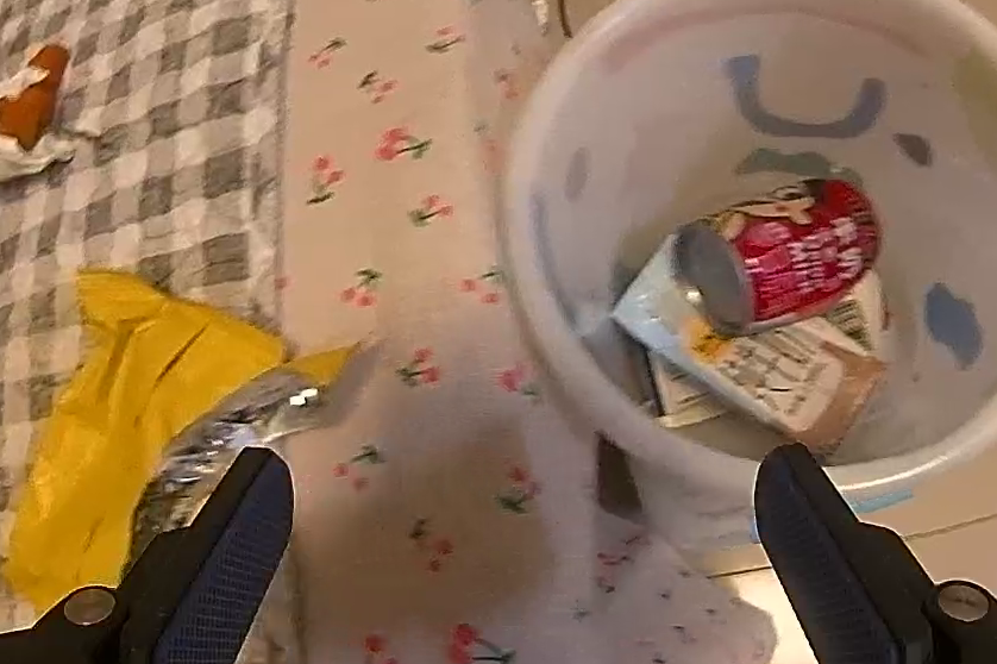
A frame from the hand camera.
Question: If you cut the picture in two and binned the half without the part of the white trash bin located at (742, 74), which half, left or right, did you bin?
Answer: Left.

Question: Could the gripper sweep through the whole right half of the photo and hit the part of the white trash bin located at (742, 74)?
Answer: Yes.

